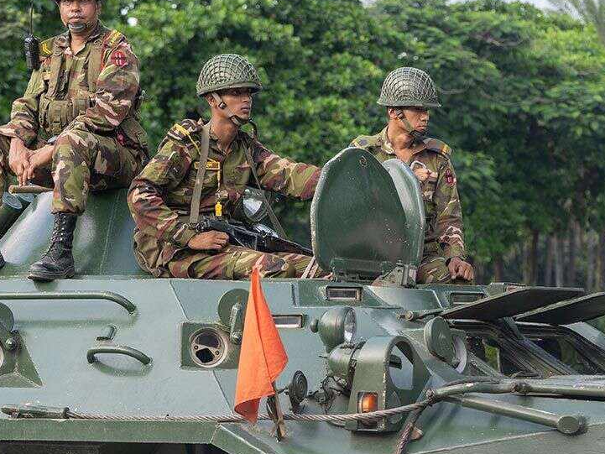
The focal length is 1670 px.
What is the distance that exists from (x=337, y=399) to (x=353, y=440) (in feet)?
0.68

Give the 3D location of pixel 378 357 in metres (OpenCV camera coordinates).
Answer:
(0.31, 0.53, 6.79)

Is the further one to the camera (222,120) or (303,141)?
(303,141)

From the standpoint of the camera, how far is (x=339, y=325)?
6.98 metres

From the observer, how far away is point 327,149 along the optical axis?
2248 centimetres

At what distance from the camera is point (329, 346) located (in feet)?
23.2

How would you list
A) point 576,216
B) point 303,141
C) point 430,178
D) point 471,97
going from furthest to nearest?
point 576,216 > point 471,97 > point 303,141 > point 430,178

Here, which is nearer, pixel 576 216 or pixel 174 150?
pixel 174 150

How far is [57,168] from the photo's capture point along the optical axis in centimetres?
836

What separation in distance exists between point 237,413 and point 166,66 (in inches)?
568

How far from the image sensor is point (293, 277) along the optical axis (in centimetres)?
839

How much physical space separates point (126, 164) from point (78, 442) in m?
1.98

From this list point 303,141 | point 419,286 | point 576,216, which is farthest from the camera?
point 576,216

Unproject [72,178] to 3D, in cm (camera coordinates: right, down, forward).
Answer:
(-115, -24, 833)

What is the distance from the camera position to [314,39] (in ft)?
75.9

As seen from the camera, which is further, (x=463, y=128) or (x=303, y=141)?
(x=463, y=128)

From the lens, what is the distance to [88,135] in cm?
856

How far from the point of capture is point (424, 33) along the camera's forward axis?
2719cm

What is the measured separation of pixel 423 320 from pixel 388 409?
3.28 ft

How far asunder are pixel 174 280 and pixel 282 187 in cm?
164

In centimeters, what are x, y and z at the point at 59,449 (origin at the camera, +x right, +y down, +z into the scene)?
(-108, 99, 741)

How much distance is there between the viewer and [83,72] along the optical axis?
9.07 m

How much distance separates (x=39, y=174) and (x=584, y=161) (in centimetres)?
2376
